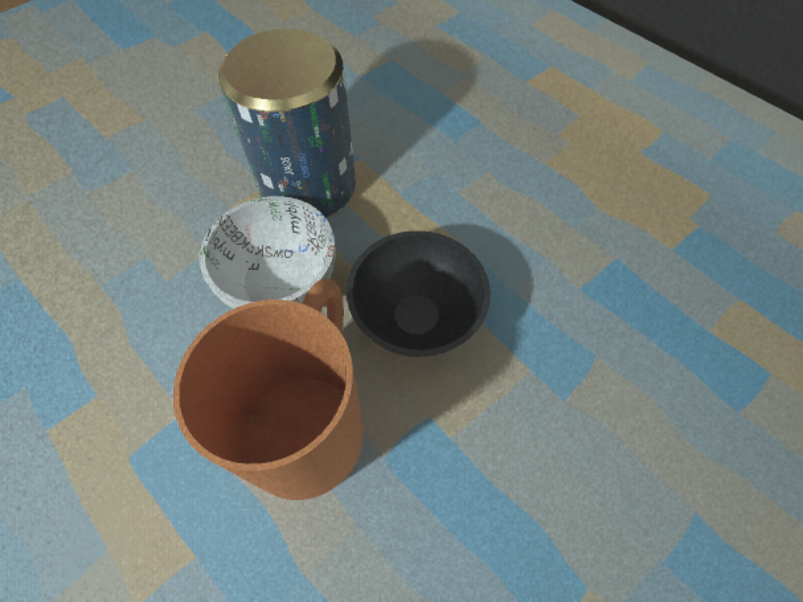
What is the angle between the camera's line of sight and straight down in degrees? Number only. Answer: 28
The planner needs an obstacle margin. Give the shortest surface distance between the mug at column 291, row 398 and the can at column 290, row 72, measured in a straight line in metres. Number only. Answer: 0.091
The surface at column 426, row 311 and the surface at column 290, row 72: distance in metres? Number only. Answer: 0.168
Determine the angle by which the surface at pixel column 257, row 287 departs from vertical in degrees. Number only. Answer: 90
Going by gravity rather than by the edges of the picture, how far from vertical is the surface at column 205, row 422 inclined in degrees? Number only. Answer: 1
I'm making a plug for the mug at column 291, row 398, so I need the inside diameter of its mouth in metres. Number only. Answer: 0.069
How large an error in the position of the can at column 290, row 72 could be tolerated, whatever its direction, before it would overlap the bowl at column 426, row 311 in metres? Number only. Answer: 0.059
